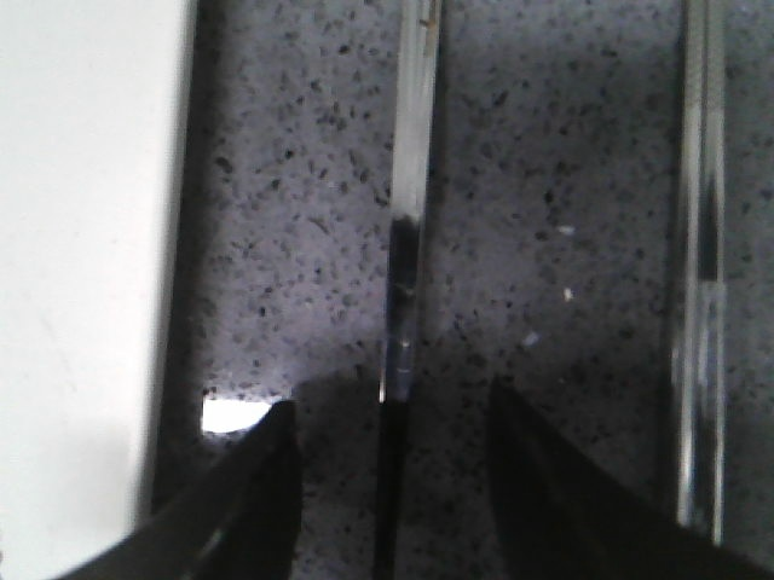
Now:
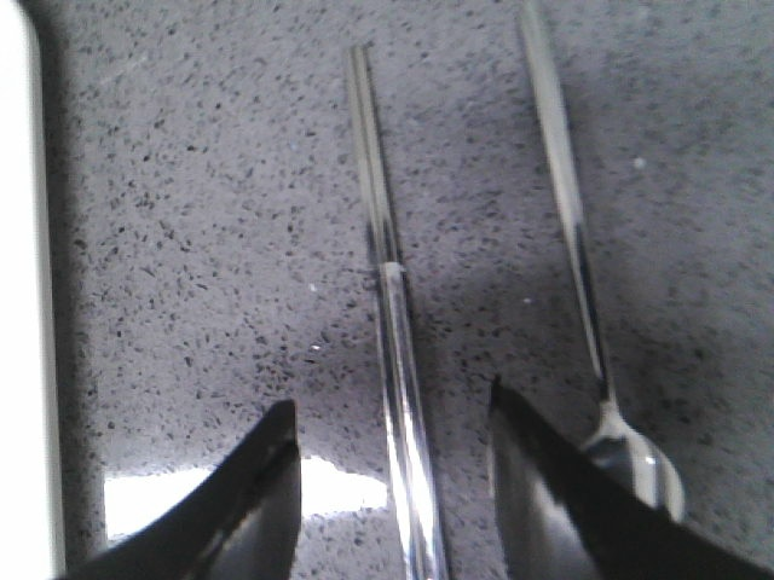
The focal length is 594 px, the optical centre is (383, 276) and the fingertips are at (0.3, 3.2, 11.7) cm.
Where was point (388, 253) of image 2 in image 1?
[709, 265]
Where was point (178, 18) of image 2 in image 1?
out of view
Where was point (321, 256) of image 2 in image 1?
[589, 246]
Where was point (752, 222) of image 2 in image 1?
out of view
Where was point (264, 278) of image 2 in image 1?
[495, 264]
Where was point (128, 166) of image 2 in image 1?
[315, 56]
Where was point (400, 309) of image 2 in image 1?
[717, 352]
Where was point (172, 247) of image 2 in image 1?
[362, 194]
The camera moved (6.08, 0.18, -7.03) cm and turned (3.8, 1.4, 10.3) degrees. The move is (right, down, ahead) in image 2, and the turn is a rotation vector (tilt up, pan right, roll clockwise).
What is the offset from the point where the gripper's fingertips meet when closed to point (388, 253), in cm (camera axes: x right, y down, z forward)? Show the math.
In image 1: (709, 265)
Lens distortion: small
Without the rotation = (709, 265) rotated by (-3.8, -1.4, -10.3) degrees = (686, 248)
Shift in x = 686 − 388 = 298 px
Pixels from centre = 686 − 383 = 303 px
Depth = (focal length × move right − pixels from centre × move ahead) ÷ shift = (594 × 6.08 − 303 × (-7.03)) ÷ 298 = (3611.52 − (-2130.09)) ÷ 298 = 5741.61 ÷ 298 = 19.3 cm
Right of the camera = (x − centre x) × depth ÷ focal length = (388 − 383) × 19.3 ÷ 594 = 0.2 cm
Down from the camera = (y − centre y) × depth ÷ focal length = (253 − 276) × 19.3 ÷ 594 = -0.7 cm
From the fingertips = (right, down, depth) − fingertips = (0.2, -0.7, 19.3) − (0.3, 3.2, 11.7) = (-0.1, -3.9, 7.6) cm
Between the fingers? no
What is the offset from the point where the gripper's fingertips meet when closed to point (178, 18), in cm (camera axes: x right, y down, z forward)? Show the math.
In image 1: out of view, so can't triangulate
Depth ≈ 20.8 cm
Right of the camera ≈ -7.1 cm
Down from the camera ≈ -8.9 cm
From the fingertips = (right, down, depth) − fingertips = (-7.1, -8.9, 20.8) − (0.3, 3.2, 11.7) = (-7.4, -12.1, 9.1) cm
Between the fingers? no
